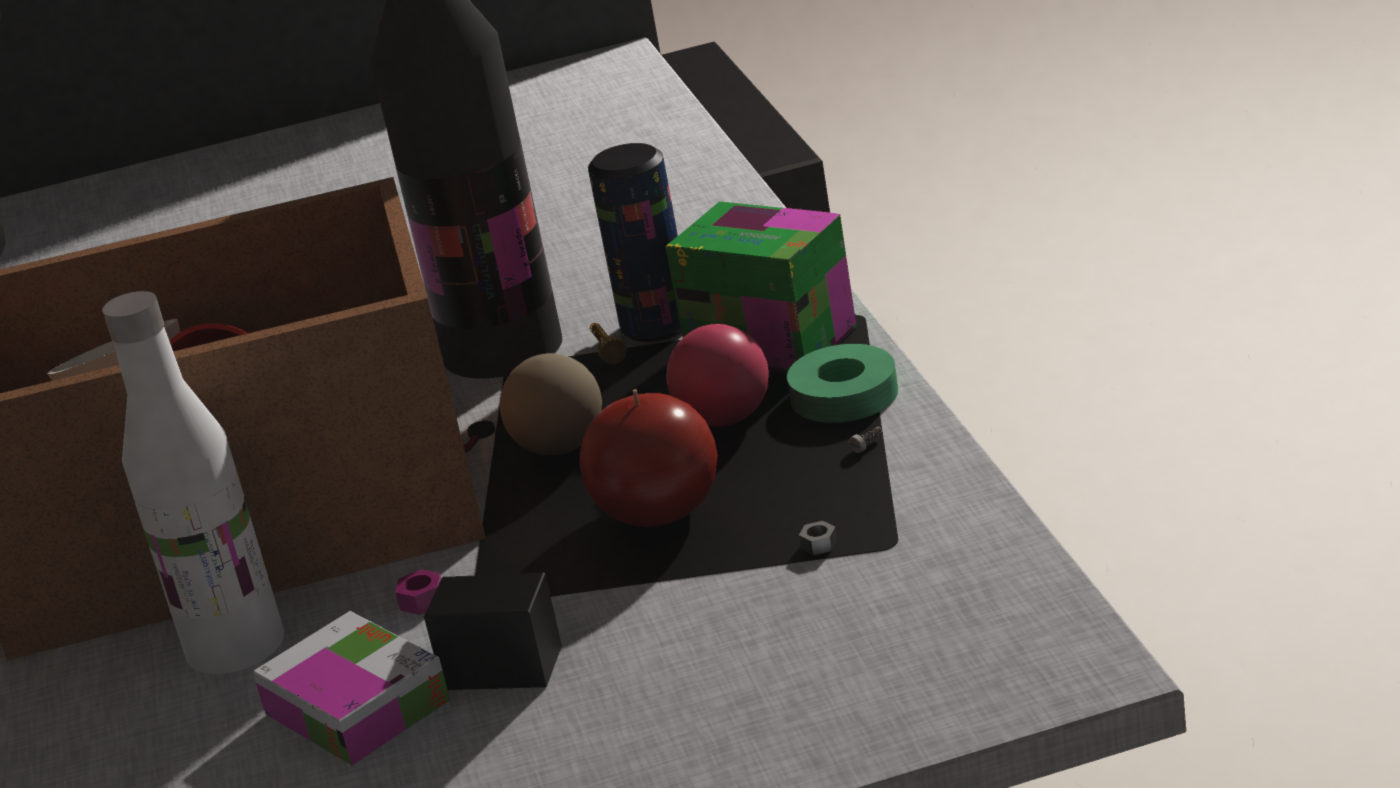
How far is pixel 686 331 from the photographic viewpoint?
162.7 centimetres

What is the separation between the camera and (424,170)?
1590 mm

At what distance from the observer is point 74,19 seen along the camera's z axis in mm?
2079

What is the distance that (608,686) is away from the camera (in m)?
1.31

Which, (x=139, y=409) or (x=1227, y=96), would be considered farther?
(x=1227, y=96)

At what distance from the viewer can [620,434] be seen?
1414mm

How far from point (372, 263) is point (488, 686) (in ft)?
1.21

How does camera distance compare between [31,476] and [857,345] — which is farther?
[857,345]

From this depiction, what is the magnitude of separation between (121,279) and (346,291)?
14.7cm

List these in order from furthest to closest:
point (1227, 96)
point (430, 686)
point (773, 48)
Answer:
point (773, 48) > point (1227, 96) > point (430, 686)

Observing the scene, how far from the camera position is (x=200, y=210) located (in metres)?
2.03

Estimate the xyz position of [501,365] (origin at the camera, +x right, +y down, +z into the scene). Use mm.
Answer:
(-140, -20, 1658)

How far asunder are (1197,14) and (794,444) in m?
2.96

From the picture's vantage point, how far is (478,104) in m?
1.57

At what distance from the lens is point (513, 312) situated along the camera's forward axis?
5.390ft

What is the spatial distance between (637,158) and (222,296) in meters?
0.30

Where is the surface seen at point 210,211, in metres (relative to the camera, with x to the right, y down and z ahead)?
(-0.420, -0.156, 2.021)
